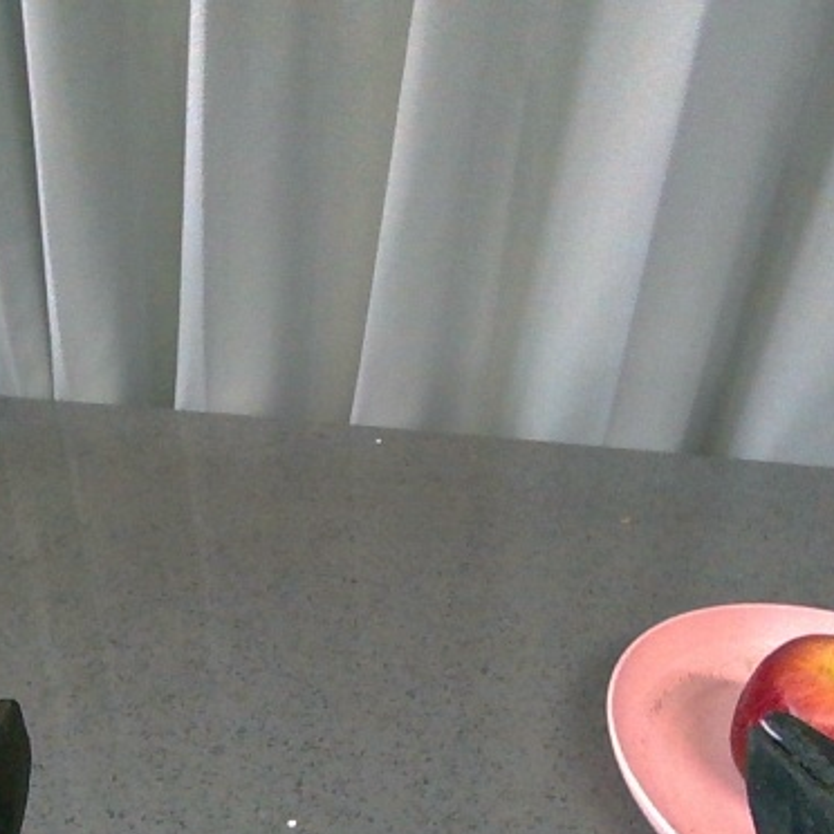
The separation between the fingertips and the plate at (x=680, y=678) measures 0.418 m.
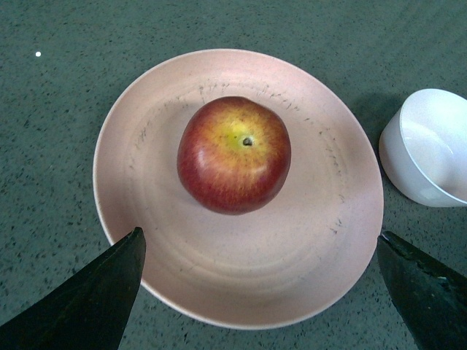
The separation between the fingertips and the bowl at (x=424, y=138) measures 0.293 m.
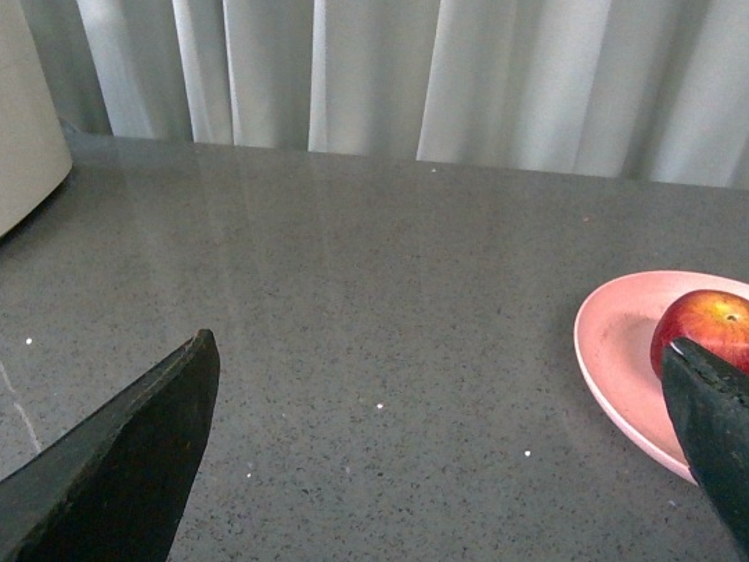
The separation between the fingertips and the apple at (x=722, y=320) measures 0.347 m.
